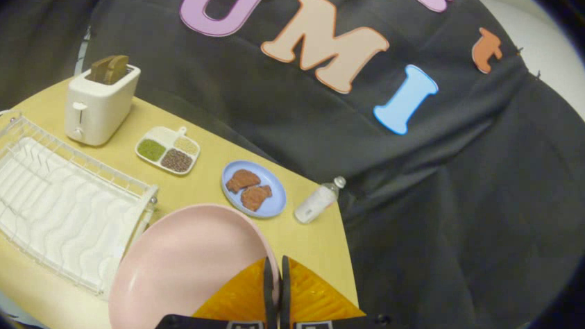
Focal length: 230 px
lens-to-surface at <256, 300> distance (cm) = 8.8
closer to viewer the surface at <465, 141> vs the surface at <200, 41> = surface at <200, 41>
sensor-to-surface at <160, 225> distance (cm) = 20.2
the surface at <411, 42> / the surface at <289, 80> distance (cm) = 47.4
the surface at <392, 78> observed depth (cm) = 69.6
